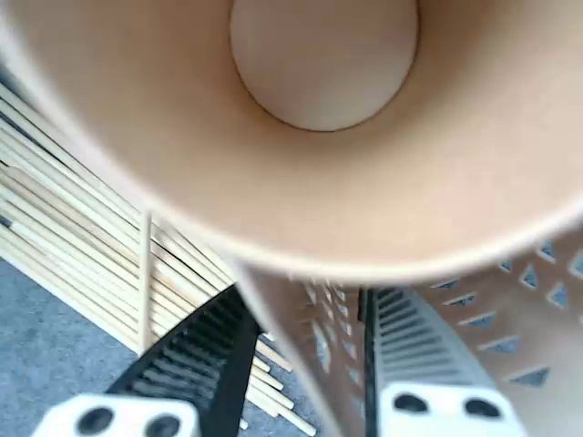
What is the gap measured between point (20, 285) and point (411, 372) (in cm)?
25.0

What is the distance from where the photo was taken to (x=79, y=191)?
23.0cm

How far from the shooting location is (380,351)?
92 millimetres

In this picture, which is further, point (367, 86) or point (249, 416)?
point (249, 416)

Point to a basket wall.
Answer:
[547, 301]

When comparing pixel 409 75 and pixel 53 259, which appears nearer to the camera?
pixel 409 75

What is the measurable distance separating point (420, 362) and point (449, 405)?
0.014 m

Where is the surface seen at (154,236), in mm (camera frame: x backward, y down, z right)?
(-233, 10, -77)

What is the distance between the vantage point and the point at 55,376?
0.262 metres

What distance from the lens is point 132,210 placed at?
9.10 inches

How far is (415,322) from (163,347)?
0.060 metres

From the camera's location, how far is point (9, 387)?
26.5 cm

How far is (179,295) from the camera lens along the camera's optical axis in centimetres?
24.1

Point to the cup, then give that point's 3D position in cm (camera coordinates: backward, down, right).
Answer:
(319, 64), at (-17.6, -6.6, 1.2)

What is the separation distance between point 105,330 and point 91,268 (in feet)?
0.137

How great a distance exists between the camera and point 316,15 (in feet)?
0.561

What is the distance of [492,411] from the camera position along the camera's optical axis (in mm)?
74

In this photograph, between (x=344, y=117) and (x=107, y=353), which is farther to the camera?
(x=107, y=353)

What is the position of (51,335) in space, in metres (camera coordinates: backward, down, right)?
(-0.256, 0.073, -0.148)
